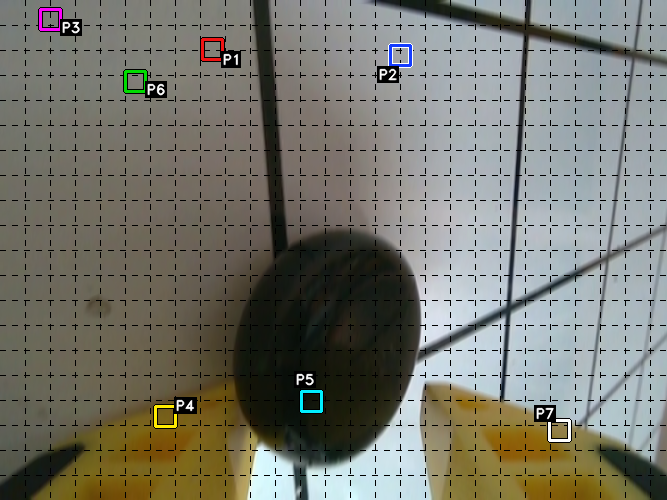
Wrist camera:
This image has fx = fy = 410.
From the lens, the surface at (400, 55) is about 4.1 inches away.
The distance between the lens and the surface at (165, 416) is 3.0 inches.
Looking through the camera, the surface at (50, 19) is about 2.4 inches away.
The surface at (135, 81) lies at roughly 2.7 inches from the camera.
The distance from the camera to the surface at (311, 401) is 2.8 inches.
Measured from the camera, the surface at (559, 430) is 2.6 inches away.
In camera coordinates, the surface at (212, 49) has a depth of 3.0 inches.
